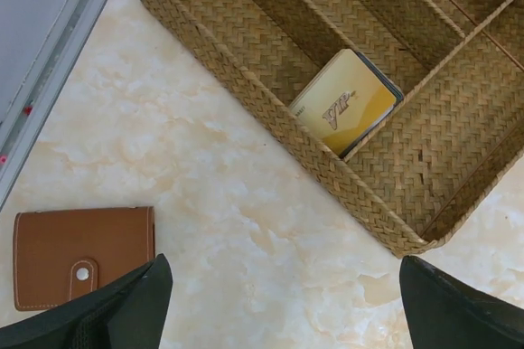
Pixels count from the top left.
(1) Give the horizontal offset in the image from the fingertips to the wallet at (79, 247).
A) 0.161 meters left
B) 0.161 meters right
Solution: A
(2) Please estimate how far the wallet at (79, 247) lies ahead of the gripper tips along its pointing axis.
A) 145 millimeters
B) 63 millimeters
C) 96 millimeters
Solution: C
